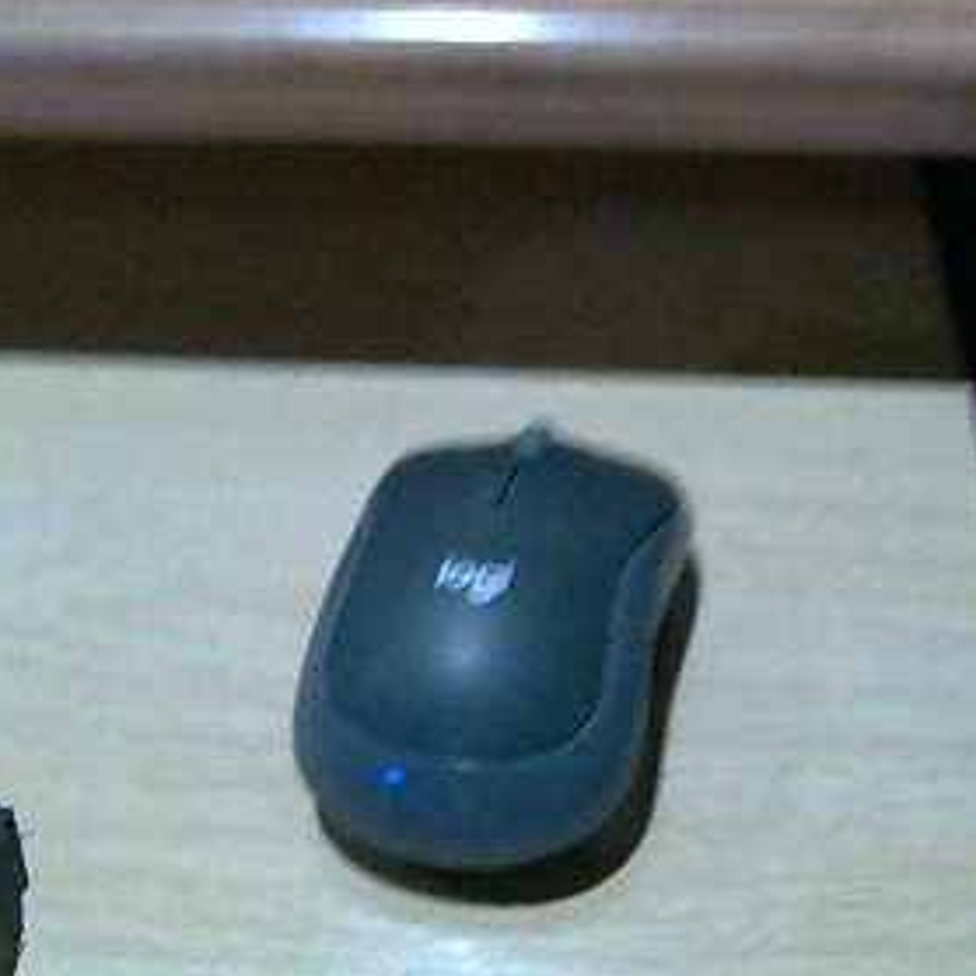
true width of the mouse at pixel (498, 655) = 2.3 inches
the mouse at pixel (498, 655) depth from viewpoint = 8.7 inches
